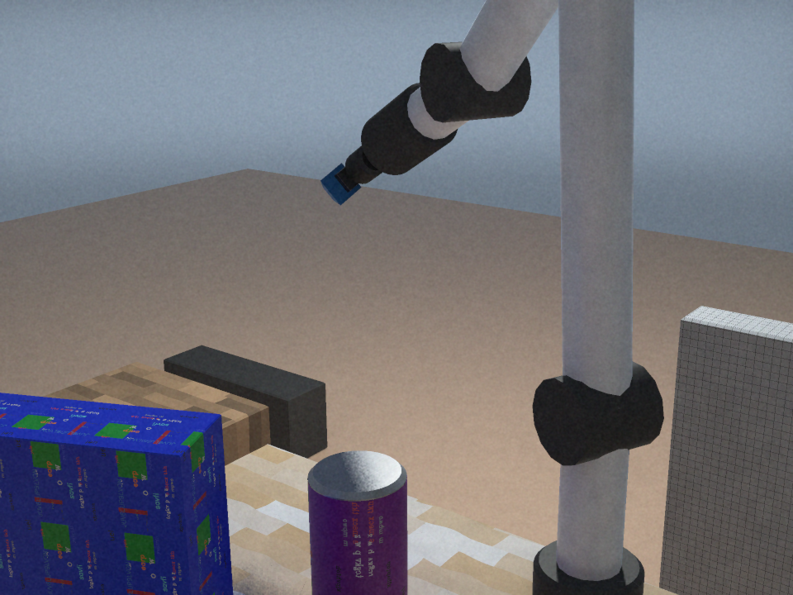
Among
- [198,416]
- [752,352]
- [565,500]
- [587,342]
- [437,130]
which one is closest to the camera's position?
[198,416]

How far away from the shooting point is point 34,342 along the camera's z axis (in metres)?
3.74

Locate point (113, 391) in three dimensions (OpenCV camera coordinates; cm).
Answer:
(-55.3, 18.3, 202.7)

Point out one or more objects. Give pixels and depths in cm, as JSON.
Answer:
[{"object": "can", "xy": [358, 525], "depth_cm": 74.2}]

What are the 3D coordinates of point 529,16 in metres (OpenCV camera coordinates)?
(0.096, -0.202, 0.745)

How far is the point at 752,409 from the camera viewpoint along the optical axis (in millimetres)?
1736

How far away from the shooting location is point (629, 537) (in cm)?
244.3

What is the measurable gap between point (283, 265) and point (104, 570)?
4053 mm

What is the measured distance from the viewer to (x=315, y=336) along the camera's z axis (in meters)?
3.77

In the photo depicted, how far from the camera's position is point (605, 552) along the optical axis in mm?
757

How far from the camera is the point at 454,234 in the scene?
5.16 meters

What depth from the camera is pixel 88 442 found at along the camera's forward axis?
606mm

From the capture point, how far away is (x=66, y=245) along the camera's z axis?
5013mm

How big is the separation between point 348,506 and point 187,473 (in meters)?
0.17

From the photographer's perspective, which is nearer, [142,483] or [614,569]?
[142,483]

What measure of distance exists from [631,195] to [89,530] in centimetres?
40.8

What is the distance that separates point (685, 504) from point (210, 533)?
1395 mm
